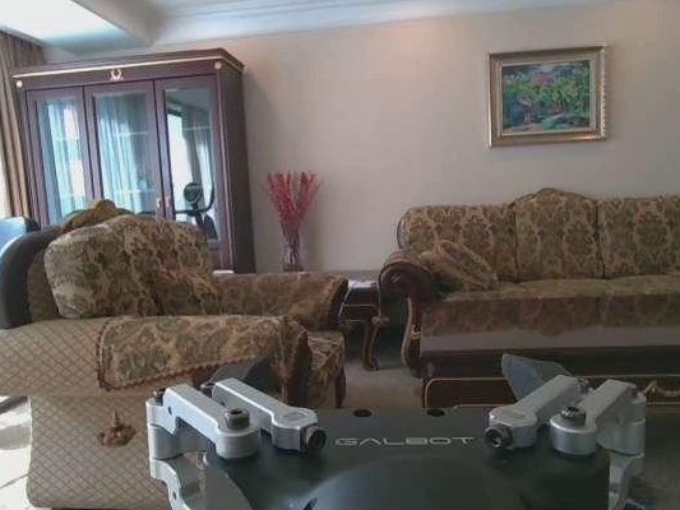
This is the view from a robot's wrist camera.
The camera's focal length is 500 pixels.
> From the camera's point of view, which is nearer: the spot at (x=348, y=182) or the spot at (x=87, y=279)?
The spot at (x=87, y=279)
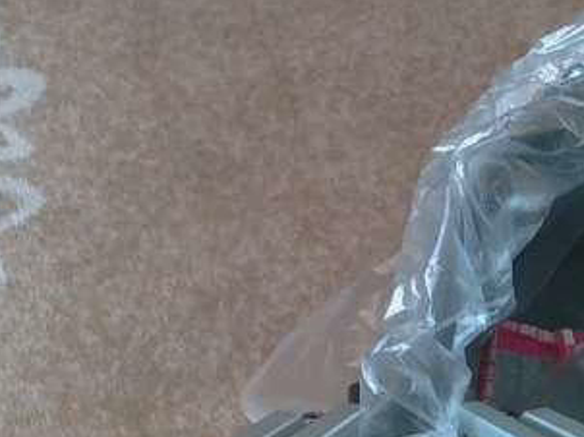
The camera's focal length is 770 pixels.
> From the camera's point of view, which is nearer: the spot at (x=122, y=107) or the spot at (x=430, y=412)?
The spot at (x=430, y=412)
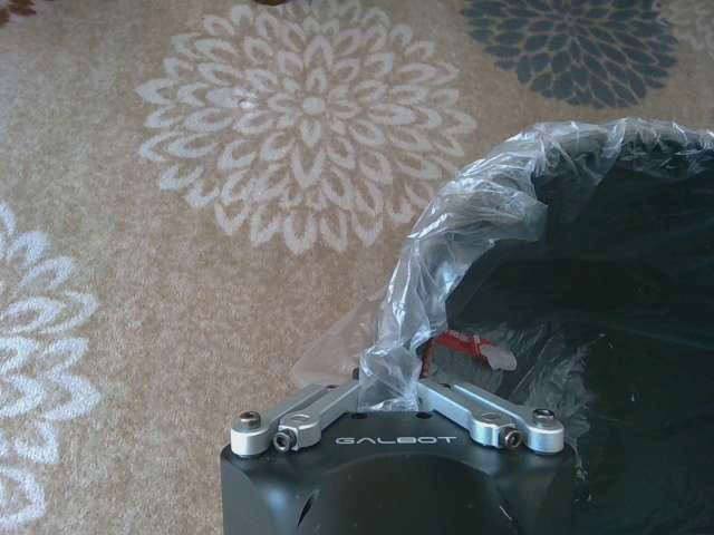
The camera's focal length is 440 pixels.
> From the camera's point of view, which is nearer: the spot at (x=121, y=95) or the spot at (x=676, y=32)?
The spot at (x=121, y=95)
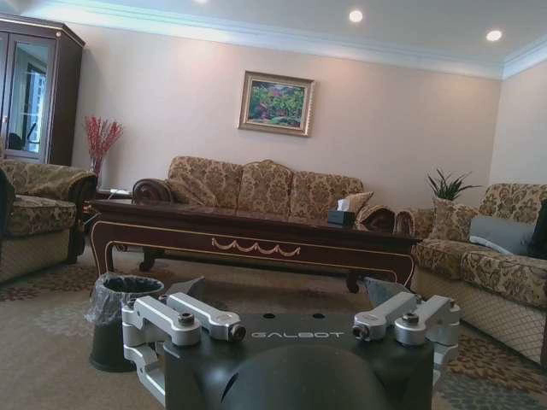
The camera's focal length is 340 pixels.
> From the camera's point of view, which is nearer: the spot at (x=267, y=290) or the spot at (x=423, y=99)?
The spot at (x=267, y=290)
